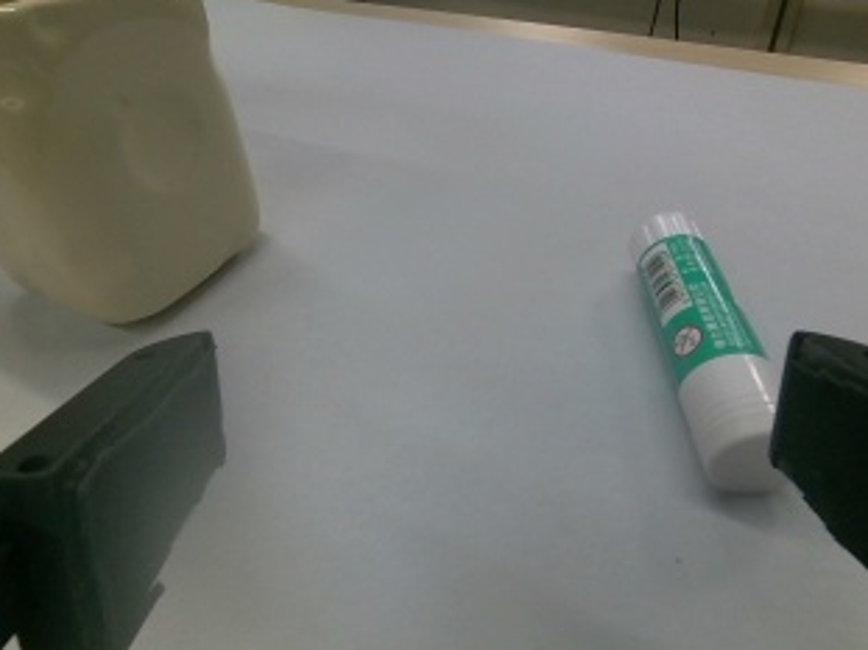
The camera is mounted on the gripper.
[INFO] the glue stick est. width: 24 millimeters
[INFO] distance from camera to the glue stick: 152 millimeters
